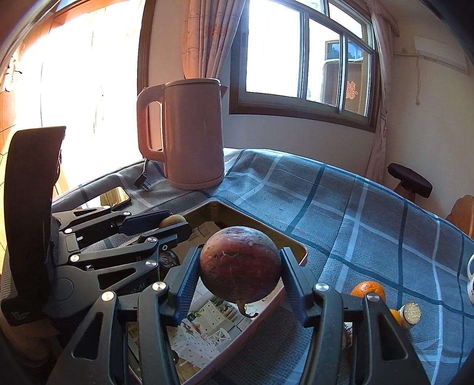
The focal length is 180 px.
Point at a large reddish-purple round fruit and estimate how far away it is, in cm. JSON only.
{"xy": [240, 265], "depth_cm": 9.0}
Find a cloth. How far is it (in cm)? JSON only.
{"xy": [340, 269], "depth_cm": 20.5}
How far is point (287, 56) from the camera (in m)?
1.009
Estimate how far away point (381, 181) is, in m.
1.817
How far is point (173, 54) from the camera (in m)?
0.705
